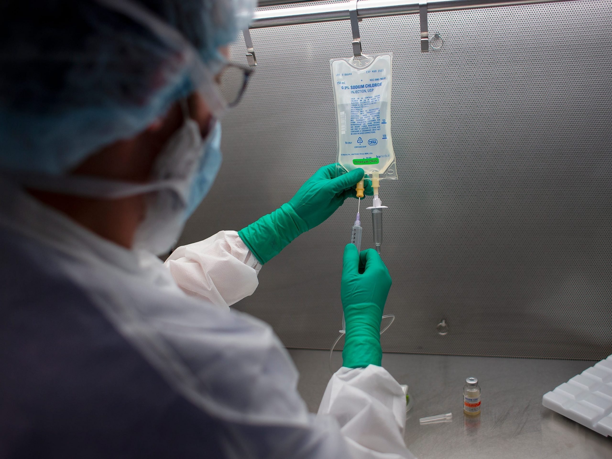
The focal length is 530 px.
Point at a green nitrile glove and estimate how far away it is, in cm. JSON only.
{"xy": [302, 212], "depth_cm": 77.8}
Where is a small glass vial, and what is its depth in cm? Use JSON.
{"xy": [471, 397], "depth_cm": 76.2}
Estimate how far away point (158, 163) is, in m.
0.46
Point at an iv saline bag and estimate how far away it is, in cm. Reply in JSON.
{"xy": [365, 114], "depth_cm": 73.6}
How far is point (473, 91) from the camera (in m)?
0.76
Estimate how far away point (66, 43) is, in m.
0.39
